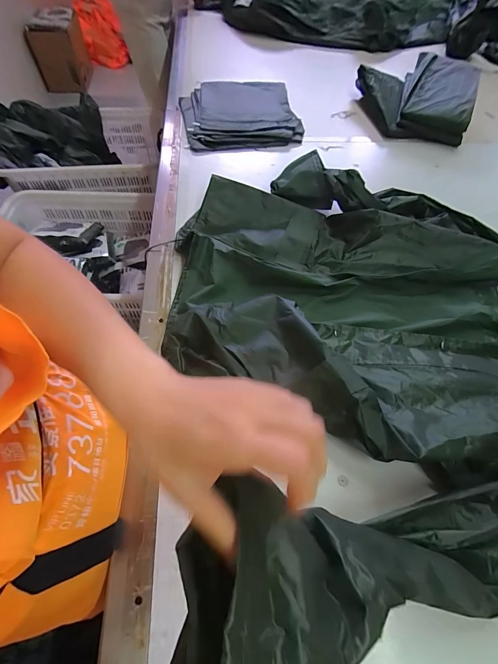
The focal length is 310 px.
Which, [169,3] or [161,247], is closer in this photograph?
[161,247]

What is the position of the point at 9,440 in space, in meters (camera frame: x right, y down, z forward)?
(-0.178, 0.081, 0.231)

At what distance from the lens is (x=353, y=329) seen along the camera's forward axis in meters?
0.525

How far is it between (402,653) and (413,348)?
0.379m

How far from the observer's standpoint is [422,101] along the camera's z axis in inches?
34.88

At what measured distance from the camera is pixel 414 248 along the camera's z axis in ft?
1.952

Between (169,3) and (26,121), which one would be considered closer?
(169,3)

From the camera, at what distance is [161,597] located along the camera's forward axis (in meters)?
0.336

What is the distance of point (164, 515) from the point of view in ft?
1.224

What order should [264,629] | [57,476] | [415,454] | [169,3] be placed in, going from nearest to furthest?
[264,629], [57,476], [415,454], [169,3]

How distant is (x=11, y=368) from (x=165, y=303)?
287 millimetres

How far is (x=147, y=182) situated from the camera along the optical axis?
148.1 cm

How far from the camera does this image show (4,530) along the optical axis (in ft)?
0.610

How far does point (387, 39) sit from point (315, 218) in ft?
3.802

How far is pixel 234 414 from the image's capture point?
0.171 m

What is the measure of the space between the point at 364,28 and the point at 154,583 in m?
1.835

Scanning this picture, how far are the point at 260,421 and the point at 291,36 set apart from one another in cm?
160.3

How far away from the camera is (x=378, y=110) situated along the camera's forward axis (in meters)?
0.948

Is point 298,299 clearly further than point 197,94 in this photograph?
No

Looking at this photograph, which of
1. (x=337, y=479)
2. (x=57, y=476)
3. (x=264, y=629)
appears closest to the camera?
(x=264, y=629)

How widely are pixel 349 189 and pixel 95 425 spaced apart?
0.611 m

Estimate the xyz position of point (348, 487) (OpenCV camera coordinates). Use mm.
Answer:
(129, 202, 405)

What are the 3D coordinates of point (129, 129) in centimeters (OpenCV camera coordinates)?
(-67.1, -114.2, 175.3)
